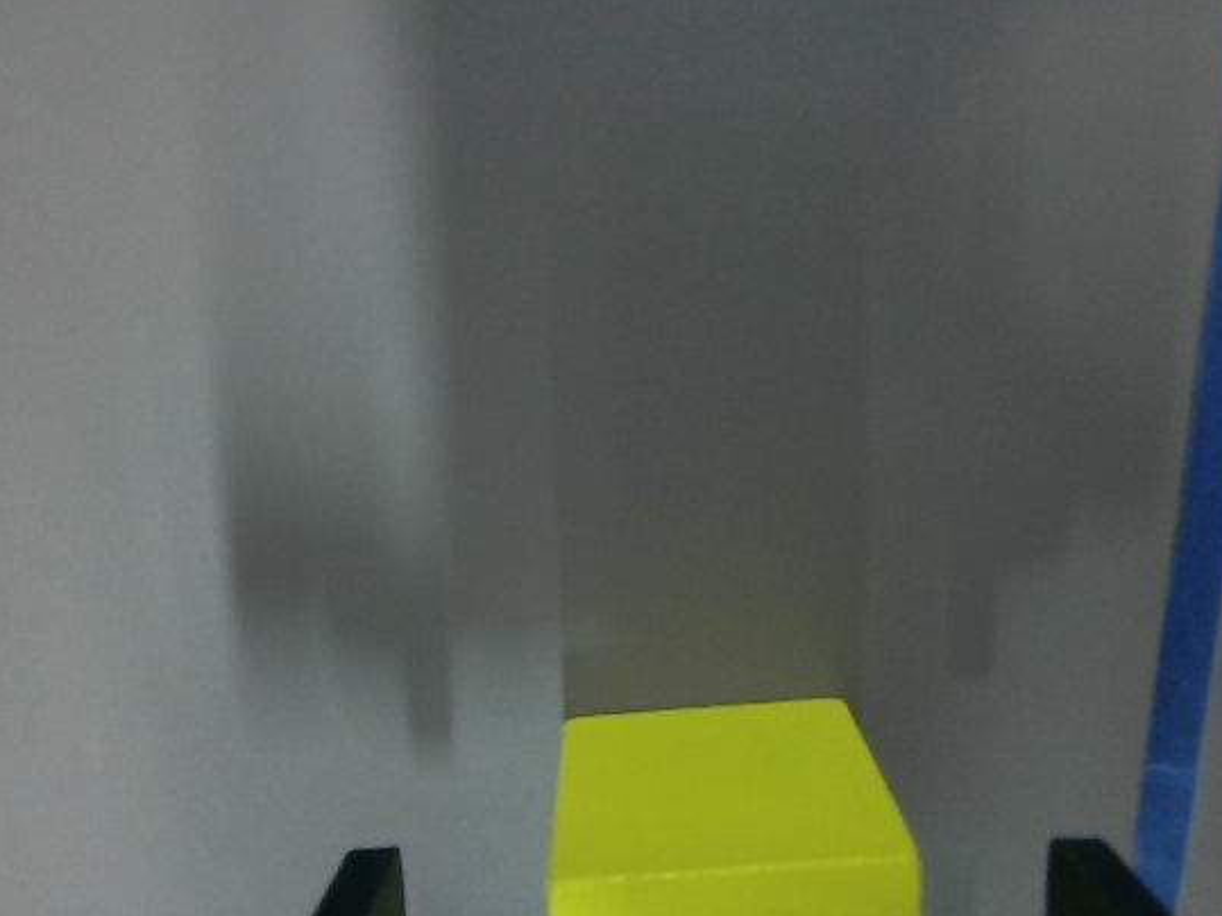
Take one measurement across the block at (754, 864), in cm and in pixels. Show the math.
Physical size ~ 4.9 cm
Opposite edges: (552, 864), (917, 864)
Apparent size = 917 - 552 = 365 px
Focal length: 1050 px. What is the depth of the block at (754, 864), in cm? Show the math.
Distance from the camera = focal length * physical size / apparent size = 1050 * 4.9 / 365 = 14.1 cm
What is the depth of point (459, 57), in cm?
16.2
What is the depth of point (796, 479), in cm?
17.7
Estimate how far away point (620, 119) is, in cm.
16.4
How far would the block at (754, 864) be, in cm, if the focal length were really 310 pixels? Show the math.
Distance from the camera = focal length * physical size / apparent size = 310 * 4.9 / 365 = 4.2 cm
